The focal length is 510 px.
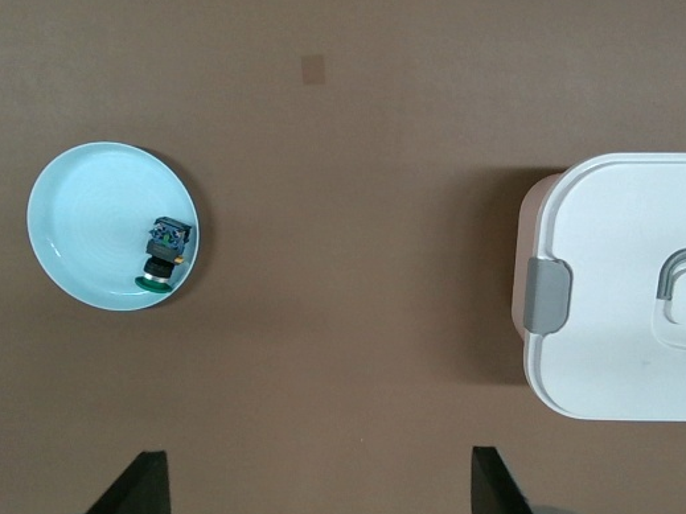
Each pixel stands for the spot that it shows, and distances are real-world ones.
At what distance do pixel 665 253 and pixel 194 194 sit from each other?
18.35 inches

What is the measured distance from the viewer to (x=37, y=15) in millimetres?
534

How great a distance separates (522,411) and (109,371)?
19.86 inches

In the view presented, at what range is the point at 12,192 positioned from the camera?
57.4 cm

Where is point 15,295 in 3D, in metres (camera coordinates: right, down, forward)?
(-0.381, 0.045, 0.600)

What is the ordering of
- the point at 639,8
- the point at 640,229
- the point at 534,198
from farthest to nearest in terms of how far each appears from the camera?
the point at 639,8, the point at 534,198, the point at 640,229

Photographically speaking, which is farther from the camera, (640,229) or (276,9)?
(276,9)

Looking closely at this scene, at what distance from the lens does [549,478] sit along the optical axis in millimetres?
637

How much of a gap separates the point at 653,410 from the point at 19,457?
0.72 meters

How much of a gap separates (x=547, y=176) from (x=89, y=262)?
1.680 ft

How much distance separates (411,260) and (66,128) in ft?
1.32

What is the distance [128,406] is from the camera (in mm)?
627

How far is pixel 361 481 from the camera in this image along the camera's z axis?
0.64m

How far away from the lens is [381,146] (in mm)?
555

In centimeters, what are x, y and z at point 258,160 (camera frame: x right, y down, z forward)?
(-9.2, -10.5, 56.1)

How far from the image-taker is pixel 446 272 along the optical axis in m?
0.58

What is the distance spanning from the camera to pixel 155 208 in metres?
0.57

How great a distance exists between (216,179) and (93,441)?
0.37m

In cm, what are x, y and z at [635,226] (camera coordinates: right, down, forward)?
(24.5, -2.5, 42.0)

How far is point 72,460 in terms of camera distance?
2.113 ft

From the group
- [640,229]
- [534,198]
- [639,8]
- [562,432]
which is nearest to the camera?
[640,229]

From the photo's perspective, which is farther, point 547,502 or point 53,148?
point 547,502
